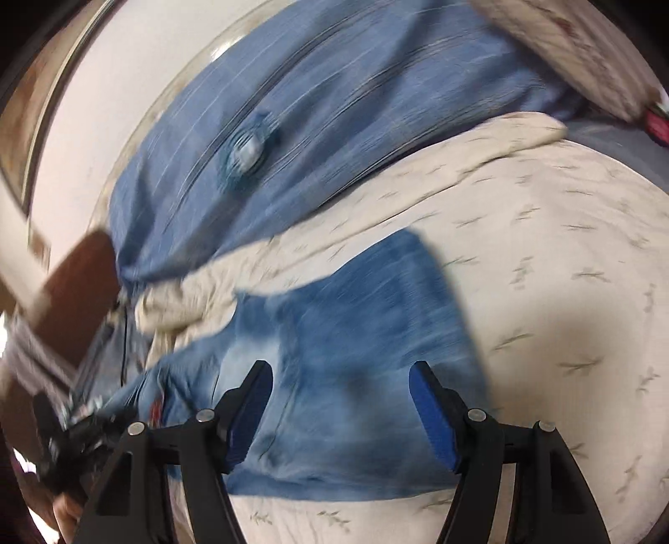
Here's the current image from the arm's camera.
The surface at (x=282, y=213) — depth? Answer in inches.
Approx. 15.7 inches
What's the camera depth reading for the surface at (x=517, y=432)? Answer in inches.
Approx. 2.5 inches
distance camera the surface at (x=352, y=371)
Answer in inches.
Approx. 6.6 inches
